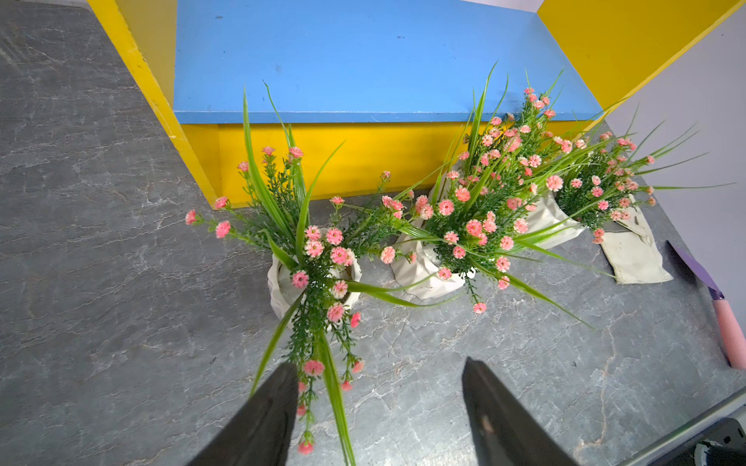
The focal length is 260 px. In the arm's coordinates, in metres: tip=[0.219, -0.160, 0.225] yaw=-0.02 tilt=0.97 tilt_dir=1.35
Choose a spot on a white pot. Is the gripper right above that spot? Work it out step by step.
White pot: pixel (283, 293)
Going straight down, the gripper lands at: (322, 374)
Error right in the image ≈ -0.045 m
Error up in the image ≈ 0.058 m
Image right, in the arm's axes = (cos(yaw), sin(yaw)) = (cos(-0.02), sin(-0.02)) = (1.000, -0.020)
Image up, in the arm's axes = (-sin(yaw), cos(yaw)) = (0.020, 1.000)
Move = error right * image right + error up * image up = -0.045 * (1.000, -0.020) + 0.058 * (0.020, 1.000) = (-0.044, 0.059) m
Target = tip + move = (0.219, -0.160) + (-0.044, 0.059) = (0.175, -0.101) m
Distance to move = sqrt((-0.044)^2 + 0.059^2) = 0.074 m
Lined up (within 0.02 m)? 0.074 >= 0.02, so no
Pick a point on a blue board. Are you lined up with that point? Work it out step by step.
Blue board: pixel (382, 60)
Going straight down, the gripper lands at: (322, 374)
Error right in the image ≈ 0.023 m
Error up in the image ≈ 0.278 m
Image right, in the arm's axes = (cos(yaw), sin(yaw)) = (cos(-0.02), sin(-0.02)) = (1.000, -0.020)
Image up, in the arm's axes = (-sin(yaw), cos(yaw)) = (0.020, 1.000)
Move = error right * image right + error up * image up = 0.023 * (1.000, -0.020) + 0.278 * (0.020, 1.000) = (0.029, 0.278) m
Target = tip + move = (0.219, -0.160) + (0.029, 0.278) = (0.248, 0.118) m
Distance to move = sqrt(0.029^2 + 0.278^2) = 0.280 m
Lined up (within 0.02 m)? 0.280 >= 0.02, so no
